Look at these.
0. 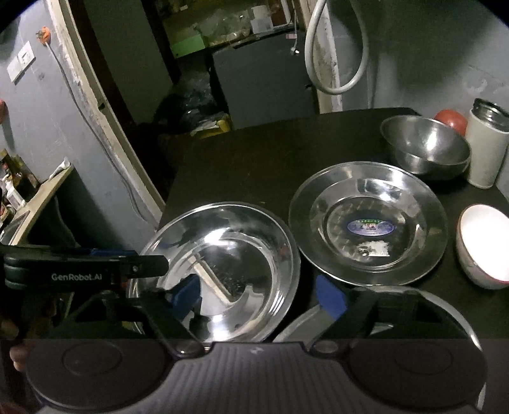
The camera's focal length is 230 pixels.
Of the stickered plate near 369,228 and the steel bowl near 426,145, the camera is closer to the stickered plate.
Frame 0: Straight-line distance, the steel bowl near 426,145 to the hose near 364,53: 14.2 inches.
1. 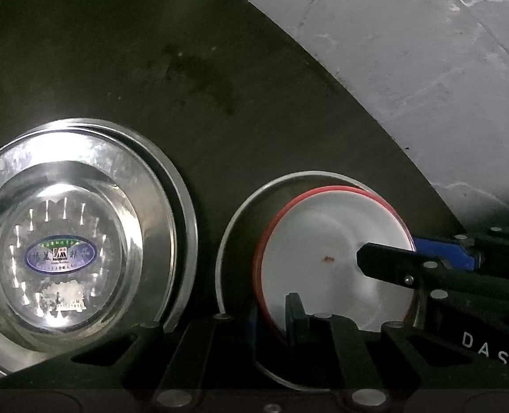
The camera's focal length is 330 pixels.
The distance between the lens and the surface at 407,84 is 10.0 inches.
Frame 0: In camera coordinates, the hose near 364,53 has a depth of 17.2 inches.
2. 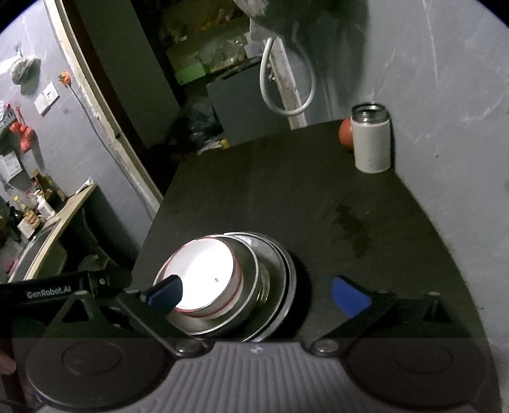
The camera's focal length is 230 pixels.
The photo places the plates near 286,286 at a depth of 9.3 inches.
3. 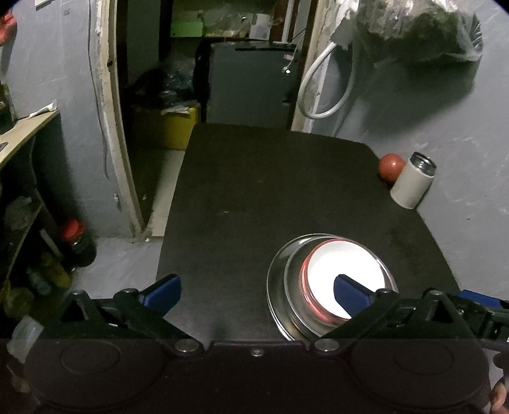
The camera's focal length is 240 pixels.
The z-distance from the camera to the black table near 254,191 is 15.6 inches.
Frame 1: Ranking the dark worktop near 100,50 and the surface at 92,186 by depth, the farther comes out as the dark worktop near 100,50.
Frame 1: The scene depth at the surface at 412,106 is 10.3 inches.
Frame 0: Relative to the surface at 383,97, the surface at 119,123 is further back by 7.1 inches.
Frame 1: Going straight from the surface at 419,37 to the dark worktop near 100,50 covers 10.7 inches.
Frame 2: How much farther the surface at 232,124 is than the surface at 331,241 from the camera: 34.7 inches.
